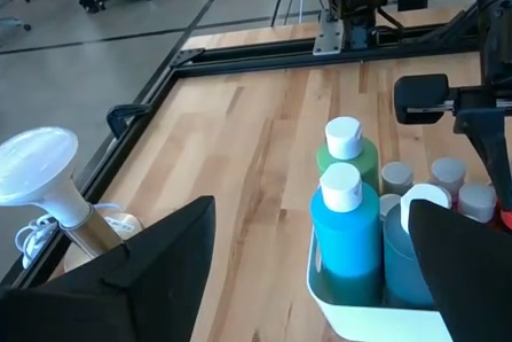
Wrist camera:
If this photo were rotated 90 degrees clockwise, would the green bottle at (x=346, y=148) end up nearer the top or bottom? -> Bottom
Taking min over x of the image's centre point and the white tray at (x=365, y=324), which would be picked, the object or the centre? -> The centre
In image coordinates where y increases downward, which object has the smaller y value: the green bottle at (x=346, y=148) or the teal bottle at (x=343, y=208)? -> The green bottle
